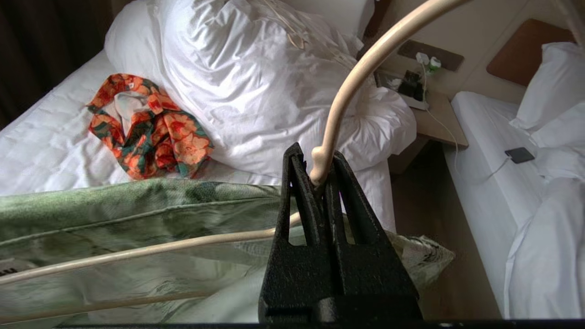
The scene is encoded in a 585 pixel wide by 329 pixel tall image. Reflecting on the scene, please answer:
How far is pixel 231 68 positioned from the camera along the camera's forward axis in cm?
80.4

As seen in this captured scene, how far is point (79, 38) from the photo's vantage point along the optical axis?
162.6 centimetres

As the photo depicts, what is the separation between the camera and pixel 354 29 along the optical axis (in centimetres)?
128.8

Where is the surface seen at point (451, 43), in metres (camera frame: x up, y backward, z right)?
(0.625, -1.488, 0.813)

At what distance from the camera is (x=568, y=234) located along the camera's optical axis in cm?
93.2

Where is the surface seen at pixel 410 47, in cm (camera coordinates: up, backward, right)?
(61.9, -153.8, 62.0)

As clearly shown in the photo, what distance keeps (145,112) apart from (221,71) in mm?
236

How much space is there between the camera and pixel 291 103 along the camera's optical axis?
32.32 inches

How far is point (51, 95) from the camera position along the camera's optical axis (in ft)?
3.032

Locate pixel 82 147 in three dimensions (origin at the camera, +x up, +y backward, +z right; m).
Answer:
(0.049, -0.820, -0.592)

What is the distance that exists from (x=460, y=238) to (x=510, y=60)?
94.9 cm

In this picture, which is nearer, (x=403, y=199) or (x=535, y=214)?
(x=535, y=214)

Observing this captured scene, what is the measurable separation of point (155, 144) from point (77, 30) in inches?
52.73

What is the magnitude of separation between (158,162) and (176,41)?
13.56 inches

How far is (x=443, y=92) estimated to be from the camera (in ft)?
5.495

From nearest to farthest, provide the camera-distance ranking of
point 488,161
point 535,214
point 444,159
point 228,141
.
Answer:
point 228,141 < point 535,214 < point 488,161 < point 444,159

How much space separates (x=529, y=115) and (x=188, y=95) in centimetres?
157.6

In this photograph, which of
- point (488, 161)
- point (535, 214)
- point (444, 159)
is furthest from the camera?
point (444, 159)

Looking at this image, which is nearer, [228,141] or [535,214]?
[228,141]

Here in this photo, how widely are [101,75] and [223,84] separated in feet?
1.701

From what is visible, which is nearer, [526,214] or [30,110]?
[30,110]

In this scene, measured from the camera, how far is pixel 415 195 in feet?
5.978

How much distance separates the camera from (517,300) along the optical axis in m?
0.948
